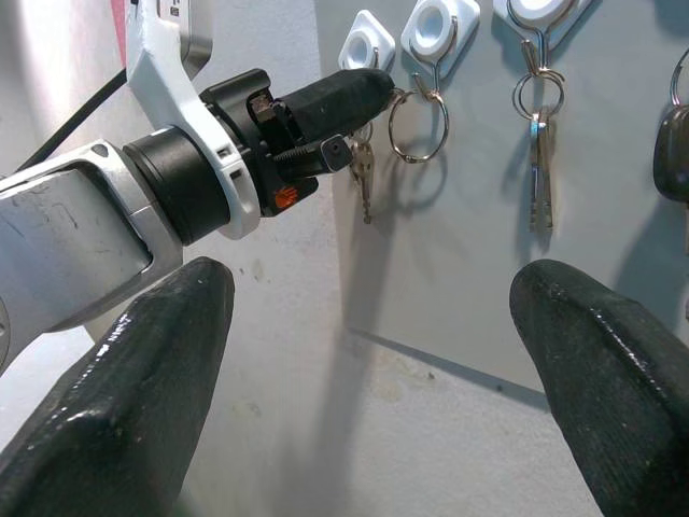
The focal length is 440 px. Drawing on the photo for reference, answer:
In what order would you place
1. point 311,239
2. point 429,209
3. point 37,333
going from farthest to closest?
point 311,239, point 429,209, point 37,333

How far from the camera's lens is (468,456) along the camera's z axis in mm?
282

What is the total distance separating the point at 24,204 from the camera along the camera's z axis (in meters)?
0.14

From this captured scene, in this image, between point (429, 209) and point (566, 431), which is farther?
point (429, 209)

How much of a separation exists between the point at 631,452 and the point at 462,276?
0.19 m

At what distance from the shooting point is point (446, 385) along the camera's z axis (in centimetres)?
28.7

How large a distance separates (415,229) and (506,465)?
0.15 metres

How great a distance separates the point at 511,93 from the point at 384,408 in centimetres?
24.9

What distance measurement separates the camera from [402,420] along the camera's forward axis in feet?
1.09

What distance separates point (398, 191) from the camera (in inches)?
11.06

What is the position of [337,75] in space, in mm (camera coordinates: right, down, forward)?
(-3, -86, 210)

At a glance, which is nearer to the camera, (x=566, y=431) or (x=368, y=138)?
(x=566, y=431)

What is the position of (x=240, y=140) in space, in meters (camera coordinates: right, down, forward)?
(-0.044, -0.048, 0.188)

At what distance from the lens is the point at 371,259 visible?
0.32 metres

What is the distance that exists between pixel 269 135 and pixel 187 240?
0.190 feet

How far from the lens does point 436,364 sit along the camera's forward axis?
0.29m

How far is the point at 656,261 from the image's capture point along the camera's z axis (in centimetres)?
17.4
